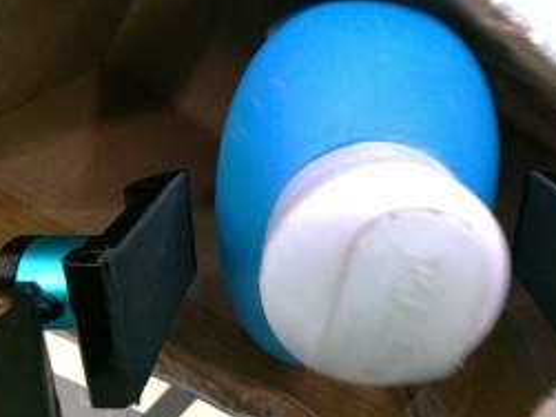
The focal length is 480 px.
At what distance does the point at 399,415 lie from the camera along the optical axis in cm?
14.0

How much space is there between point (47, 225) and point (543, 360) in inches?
5.05

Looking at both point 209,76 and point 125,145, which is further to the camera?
point 209,76

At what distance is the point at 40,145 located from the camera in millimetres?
158

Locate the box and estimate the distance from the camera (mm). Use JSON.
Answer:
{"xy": [9, 96], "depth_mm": 151}

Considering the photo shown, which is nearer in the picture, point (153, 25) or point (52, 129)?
point (52, 129)

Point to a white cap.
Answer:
[386,271]

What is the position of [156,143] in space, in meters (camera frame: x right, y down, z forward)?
(-0.053, -0.029, 0.216)

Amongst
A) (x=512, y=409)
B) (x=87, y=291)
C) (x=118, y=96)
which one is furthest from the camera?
(x=118, y=96)

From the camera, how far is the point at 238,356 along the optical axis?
5.06 inches

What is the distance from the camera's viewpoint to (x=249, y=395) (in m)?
0.123

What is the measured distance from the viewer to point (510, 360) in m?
0.129

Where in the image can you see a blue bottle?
[357, 118]

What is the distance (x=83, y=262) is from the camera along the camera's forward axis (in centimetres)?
7.0

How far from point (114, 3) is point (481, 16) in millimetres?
167

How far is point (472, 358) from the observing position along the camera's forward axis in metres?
0.141

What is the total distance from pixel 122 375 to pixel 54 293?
16 millimetres

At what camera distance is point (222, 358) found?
0.124 meters

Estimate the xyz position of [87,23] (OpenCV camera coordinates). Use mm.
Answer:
(-70, -68, 180)

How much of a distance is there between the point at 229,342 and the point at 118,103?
0.139m
